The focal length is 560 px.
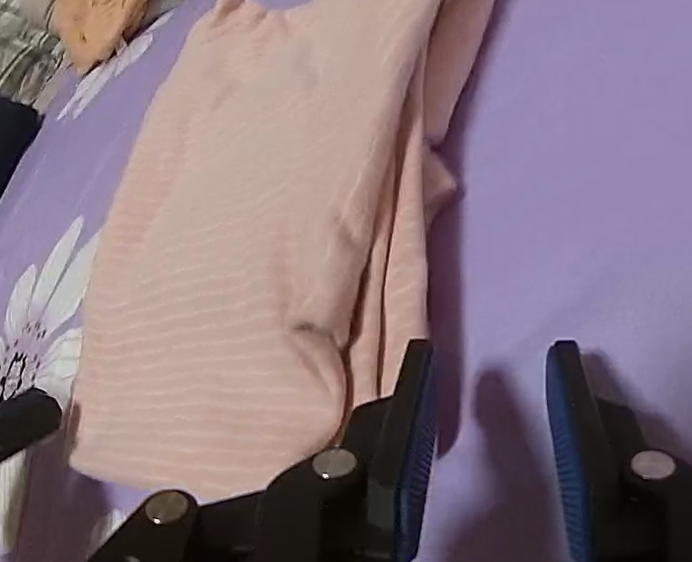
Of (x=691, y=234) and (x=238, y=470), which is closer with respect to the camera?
(x=691, y=234)

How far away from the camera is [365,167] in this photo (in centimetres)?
15.1

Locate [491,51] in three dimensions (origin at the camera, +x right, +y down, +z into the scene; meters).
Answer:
(0.052, -0.087, 0.193)

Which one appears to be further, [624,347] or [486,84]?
[486,84]

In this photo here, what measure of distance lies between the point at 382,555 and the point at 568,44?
17.0cm

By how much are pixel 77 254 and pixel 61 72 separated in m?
0.628

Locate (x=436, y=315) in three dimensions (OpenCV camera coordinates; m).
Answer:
(0.025, 0.010, 0.155)

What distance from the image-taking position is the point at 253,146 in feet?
0.663

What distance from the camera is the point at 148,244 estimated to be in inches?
8.46

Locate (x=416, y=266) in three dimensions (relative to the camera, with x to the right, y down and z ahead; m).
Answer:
(0.019, -0.004, 0.146)

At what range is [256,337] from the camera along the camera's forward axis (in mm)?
159

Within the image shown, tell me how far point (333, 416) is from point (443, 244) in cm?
6.1

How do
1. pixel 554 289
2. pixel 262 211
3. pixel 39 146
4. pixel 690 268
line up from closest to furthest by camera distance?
pixel 690 268
pixel 554 289
pixel 262 211
pixel 39 146

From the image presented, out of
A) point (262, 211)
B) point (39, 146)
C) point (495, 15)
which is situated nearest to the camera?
point (262, 211)

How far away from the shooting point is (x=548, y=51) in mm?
174

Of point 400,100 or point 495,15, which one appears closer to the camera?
point 400,100

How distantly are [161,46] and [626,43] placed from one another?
451 mm

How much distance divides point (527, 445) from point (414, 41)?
12.2 centimetres

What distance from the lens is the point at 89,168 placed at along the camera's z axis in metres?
0.429

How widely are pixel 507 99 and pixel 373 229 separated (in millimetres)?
70

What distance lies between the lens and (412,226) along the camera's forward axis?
0.490ft

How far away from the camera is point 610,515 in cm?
6.9

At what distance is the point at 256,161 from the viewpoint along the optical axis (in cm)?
19.5
